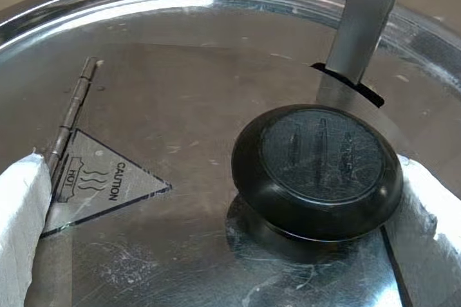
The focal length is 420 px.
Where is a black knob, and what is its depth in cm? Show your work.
Pixel: (316, 167)
Endpoints: (232, 173), (401, 173)
Span in pixels = 401 - 232 = 169 px
Physical span ≈ 4.5 cm
Distance from the camera = focal length · physical span / span in pixels = 420 · 4.5 / 169 = 11.2 cm
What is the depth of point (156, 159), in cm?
14.0
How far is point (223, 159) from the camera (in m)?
0.139
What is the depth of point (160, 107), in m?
0.153
